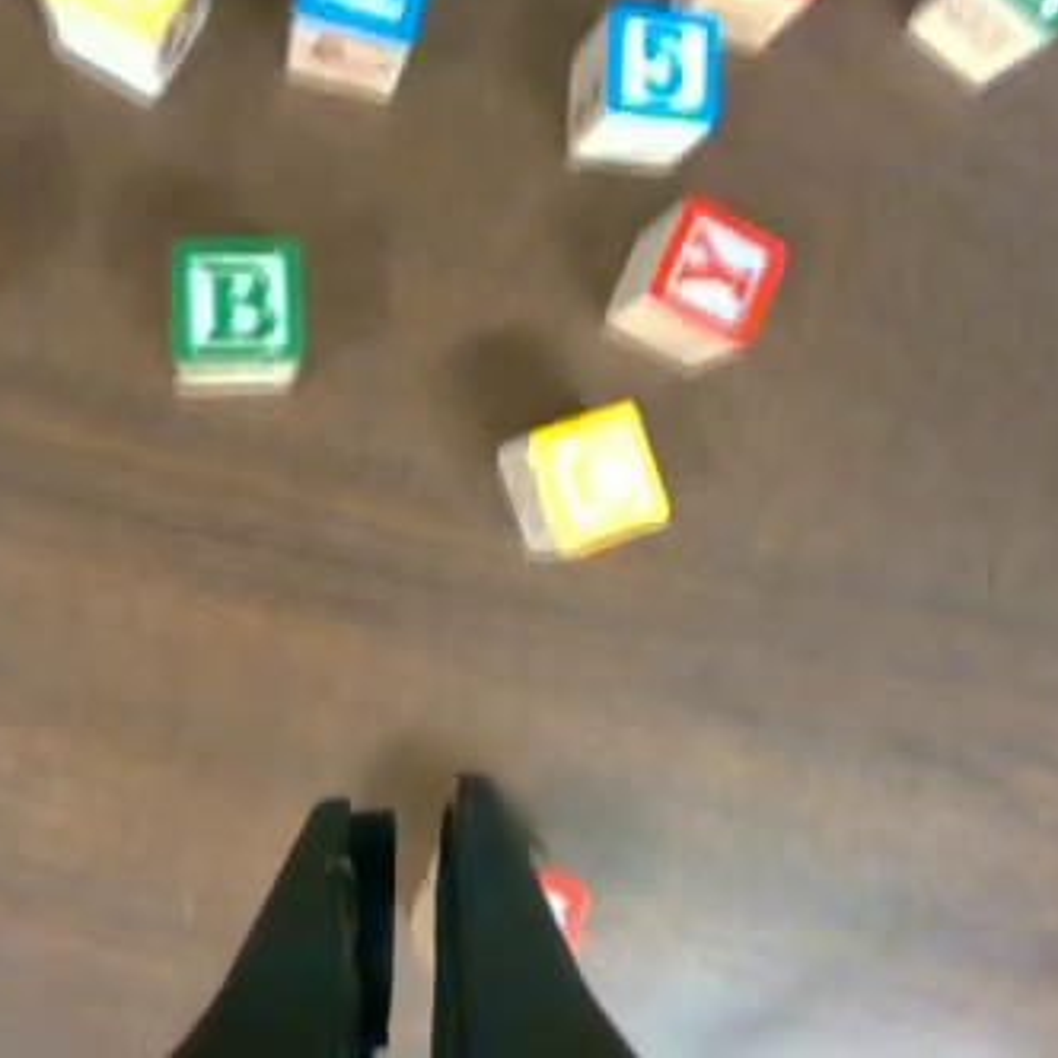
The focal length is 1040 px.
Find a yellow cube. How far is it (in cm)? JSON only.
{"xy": [584, 485], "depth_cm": 25.5}
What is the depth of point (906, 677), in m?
0.29
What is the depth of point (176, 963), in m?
0.26
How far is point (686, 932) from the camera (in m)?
0.28
